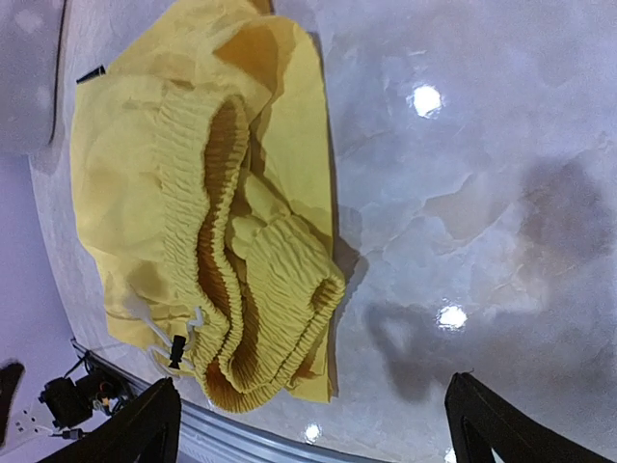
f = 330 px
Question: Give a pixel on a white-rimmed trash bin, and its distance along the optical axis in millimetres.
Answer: I can't answer that: there isn't a white-rimmed trash bin in the photo.

